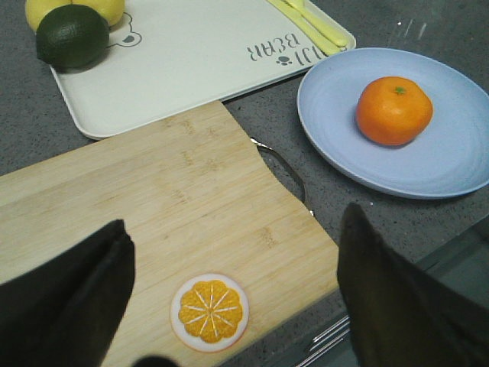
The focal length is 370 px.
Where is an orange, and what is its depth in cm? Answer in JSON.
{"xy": [394, 110], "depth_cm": 37.0}
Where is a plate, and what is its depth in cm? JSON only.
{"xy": [444, 164], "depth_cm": 39.8}
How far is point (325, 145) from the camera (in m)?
0.41
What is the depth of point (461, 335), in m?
0.07
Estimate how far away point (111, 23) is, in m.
0.50
